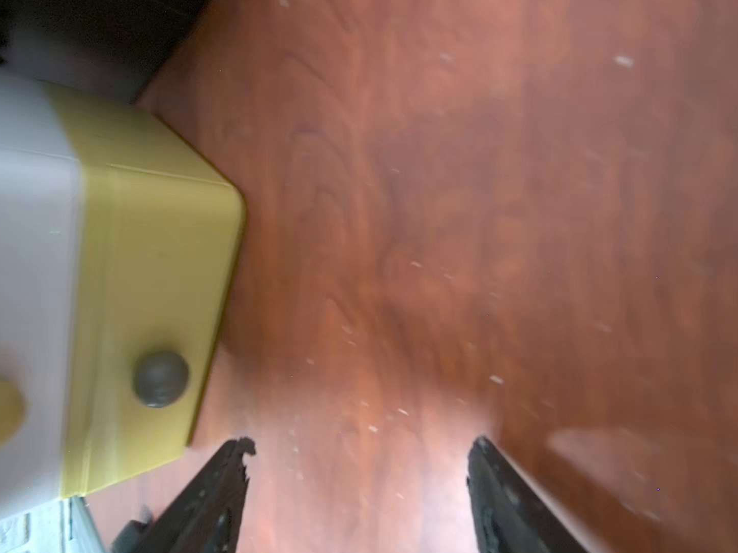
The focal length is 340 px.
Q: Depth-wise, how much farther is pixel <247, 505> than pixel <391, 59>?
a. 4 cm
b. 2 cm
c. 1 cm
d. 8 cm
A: d. 8 cm
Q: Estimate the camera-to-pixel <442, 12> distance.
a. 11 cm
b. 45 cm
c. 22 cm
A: a. 11 cm
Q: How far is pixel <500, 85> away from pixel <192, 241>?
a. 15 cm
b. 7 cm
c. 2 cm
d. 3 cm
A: a. 15 cm
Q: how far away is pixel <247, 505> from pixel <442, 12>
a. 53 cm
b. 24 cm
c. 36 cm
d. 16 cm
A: b. 24 cm
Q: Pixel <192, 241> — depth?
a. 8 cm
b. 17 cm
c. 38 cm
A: b. 17 cm
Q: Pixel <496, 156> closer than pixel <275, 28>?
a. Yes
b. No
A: a. Yes
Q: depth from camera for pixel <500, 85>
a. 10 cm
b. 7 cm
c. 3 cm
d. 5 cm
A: a. 10 cm
